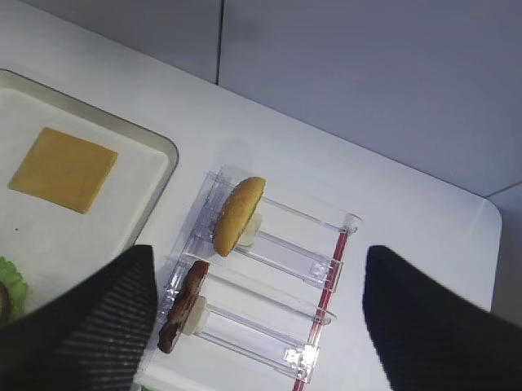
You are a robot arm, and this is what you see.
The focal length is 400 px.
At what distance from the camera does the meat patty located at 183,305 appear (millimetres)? 355 mm
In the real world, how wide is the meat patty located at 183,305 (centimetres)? 1.8 cm
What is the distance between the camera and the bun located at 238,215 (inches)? 15.4 in
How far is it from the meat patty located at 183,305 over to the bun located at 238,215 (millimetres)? 97 mm
